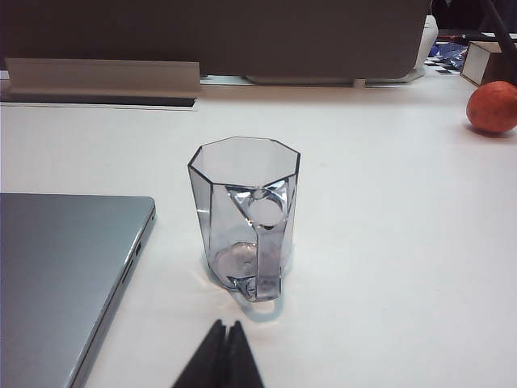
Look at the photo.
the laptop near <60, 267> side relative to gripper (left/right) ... Left
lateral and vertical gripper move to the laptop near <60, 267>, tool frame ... Left: 0.149 m, down: 0.115 m
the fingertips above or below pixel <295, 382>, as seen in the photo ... Above
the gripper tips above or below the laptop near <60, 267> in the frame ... Below
